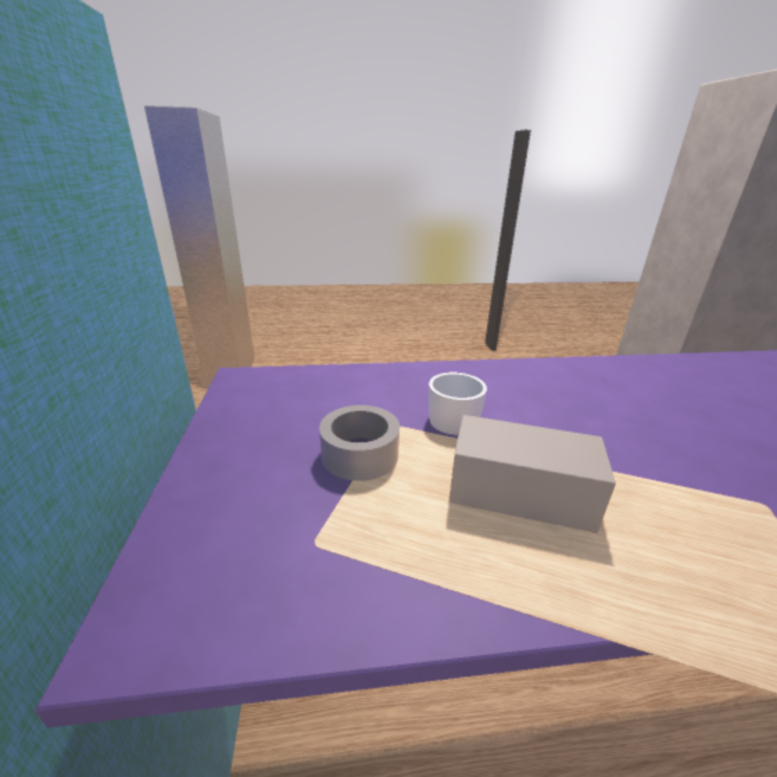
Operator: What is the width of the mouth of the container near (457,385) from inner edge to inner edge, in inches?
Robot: 3.0 in
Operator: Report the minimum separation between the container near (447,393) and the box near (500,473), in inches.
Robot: 2.2 in
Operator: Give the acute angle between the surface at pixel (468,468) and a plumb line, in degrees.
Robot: 0°
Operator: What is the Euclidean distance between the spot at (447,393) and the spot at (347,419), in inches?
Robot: 7.1 in
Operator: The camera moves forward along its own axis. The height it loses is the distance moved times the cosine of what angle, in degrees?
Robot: 61°
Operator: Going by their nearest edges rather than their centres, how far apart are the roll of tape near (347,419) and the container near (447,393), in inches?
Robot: 2.9 in
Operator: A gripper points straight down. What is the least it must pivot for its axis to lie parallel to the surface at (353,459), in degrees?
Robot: 0°
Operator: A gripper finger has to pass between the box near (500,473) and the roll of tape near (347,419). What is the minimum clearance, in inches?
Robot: 3.0 in
